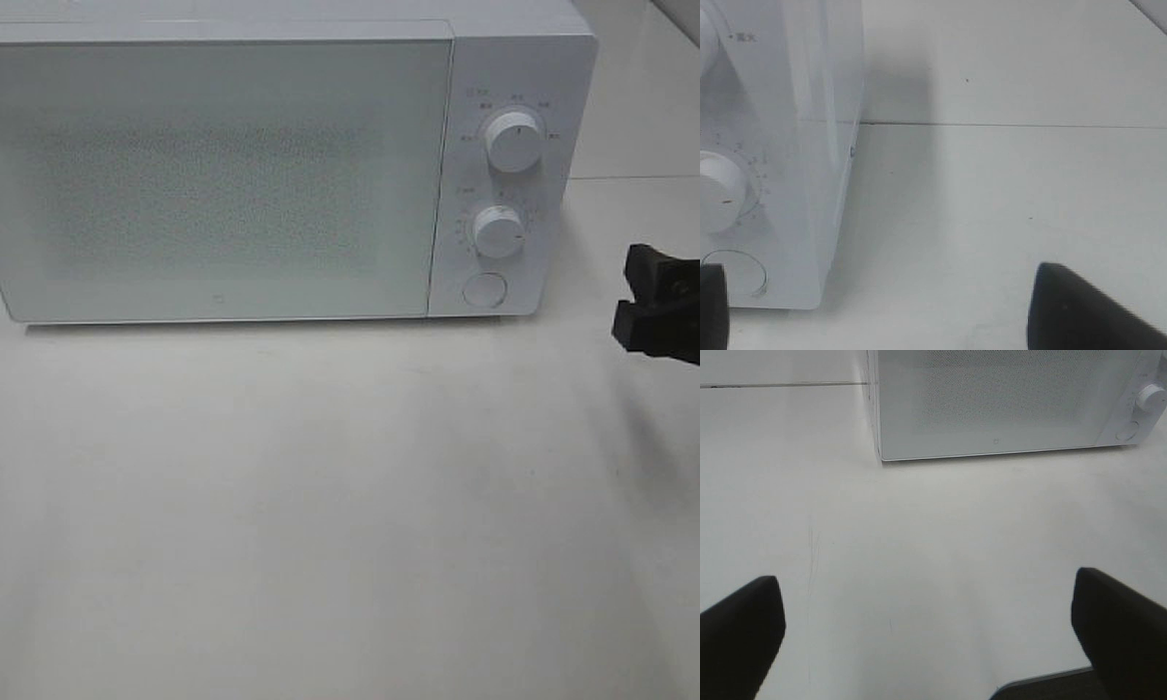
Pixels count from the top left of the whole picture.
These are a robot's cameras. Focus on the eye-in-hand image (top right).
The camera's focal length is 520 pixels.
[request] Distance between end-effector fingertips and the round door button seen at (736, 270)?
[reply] 18.7 centimeters
